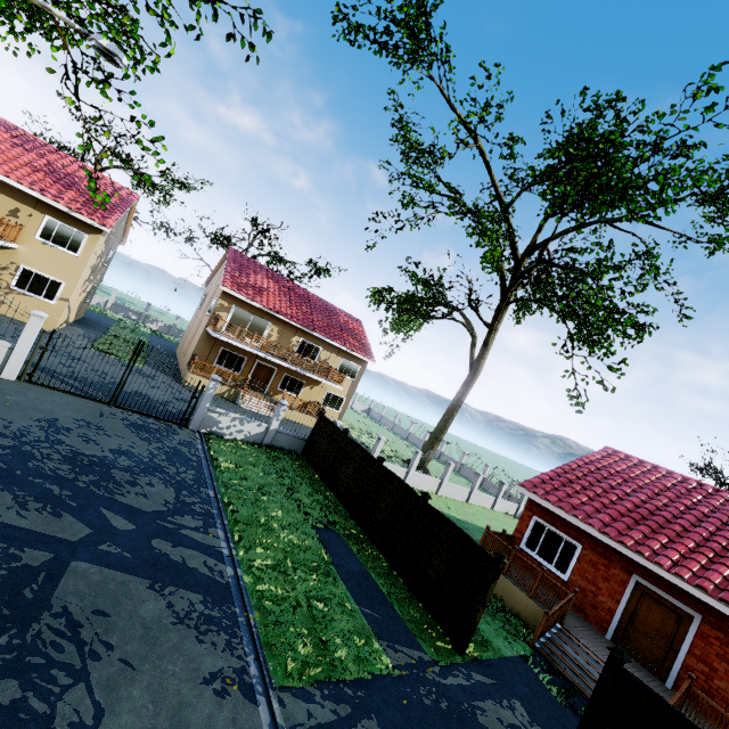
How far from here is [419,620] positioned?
947 centimetres

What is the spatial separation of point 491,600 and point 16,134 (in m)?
34.0

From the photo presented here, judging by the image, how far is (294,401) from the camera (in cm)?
2698

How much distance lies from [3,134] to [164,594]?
1078 inches

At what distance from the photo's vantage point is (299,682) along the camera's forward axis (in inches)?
247

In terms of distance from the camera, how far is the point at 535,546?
14.4m

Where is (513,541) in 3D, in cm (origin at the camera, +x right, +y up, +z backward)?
(618, -736, -1516)

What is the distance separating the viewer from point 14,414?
34.8 ft

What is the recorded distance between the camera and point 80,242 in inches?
817

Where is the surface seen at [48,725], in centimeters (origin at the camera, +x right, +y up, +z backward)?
(-376, -428, -433)

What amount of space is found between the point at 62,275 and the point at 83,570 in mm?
20480

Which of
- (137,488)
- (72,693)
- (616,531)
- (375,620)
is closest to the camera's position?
(72,693)

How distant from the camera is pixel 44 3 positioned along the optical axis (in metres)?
5.95

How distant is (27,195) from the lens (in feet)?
63.4

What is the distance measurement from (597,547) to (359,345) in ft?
72.1

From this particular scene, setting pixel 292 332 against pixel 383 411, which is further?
pixel 383 411

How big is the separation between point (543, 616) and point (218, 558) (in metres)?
9.31

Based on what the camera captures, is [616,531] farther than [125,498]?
Yes

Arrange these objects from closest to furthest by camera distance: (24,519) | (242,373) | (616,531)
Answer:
(24,519) → (616,531) → (242,373)

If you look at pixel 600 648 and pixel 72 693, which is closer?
pixel 72 693

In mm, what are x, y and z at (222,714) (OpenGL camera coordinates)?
(-2071, -5116, -5324)

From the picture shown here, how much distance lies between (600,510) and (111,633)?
48.8 feet

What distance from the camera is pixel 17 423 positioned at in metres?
10.2
